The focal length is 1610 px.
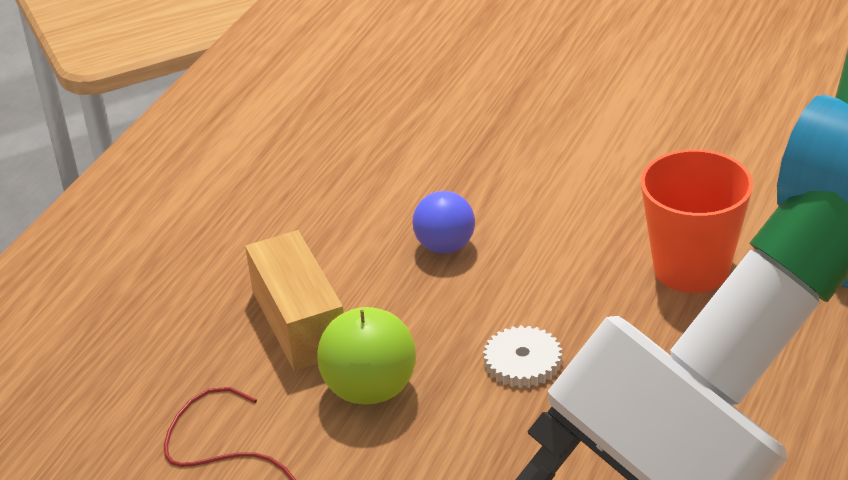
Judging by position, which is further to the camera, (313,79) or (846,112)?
(313,79)

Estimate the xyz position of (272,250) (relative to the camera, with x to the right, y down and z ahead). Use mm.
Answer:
(-115, 8, 1222)

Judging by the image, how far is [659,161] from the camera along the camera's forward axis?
4.006 feet

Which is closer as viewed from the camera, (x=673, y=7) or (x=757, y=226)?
(x=757, y=226)

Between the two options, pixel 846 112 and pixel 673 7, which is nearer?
pixel 846 112

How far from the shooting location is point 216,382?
1180 mm

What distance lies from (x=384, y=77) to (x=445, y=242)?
0.285 m

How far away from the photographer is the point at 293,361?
117.9 centimetres

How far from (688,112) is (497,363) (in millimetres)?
369

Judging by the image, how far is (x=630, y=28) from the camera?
1531mm

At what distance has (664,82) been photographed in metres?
1.455

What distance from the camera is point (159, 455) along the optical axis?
1125mm

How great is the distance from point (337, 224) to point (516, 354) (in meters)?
0.225

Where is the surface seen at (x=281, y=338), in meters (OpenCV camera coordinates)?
(-0.106, 0.073, 1.195)

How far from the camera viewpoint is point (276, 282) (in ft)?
3.912

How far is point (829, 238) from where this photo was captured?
0.869 m

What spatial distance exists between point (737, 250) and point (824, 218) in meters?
0.395
